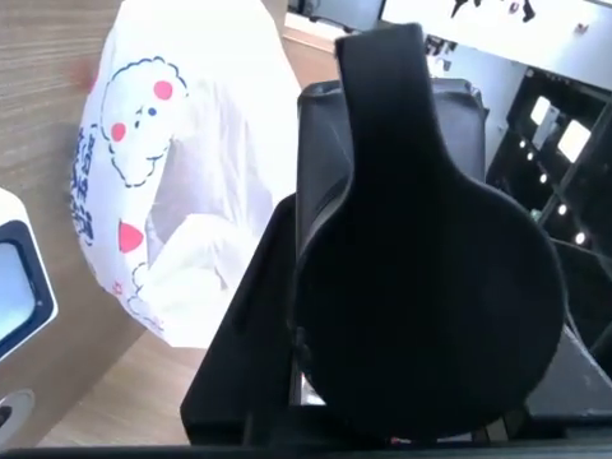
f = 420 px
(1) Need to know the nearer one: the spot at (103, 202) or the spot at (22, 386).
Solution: The spot at (103, 202).
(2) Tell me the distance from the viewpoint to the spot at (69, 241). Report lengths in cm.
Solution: 43.0 cm.
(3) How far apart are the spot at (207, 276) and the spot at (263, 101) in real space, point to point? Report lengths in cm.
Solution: 22.1 cm.
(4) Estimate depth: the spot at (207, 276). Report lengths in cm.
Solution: 50.3 cm.
